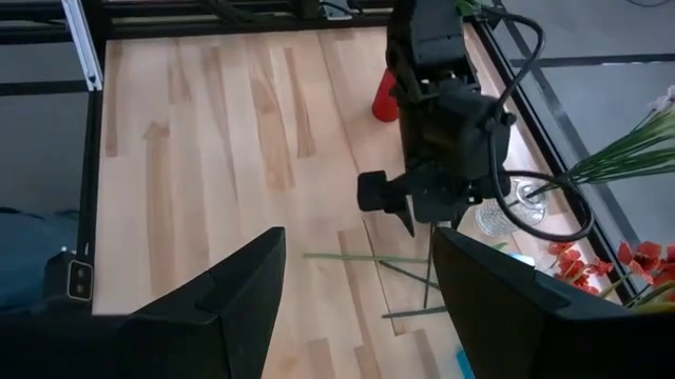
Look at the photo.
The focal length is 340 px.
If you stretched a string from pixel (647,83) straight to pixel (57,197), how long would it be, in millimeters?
2892 millimeters
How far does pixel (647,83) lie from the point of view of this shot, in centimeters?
209.4 centimeters
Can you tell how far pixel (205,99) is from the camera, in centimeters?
57.2 centimeters
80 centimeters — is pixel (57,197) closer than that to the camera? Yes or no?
yes
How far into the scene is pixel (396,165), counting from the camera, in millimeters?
566 millimeters
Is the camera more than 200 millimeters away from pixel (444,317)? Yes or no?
yes
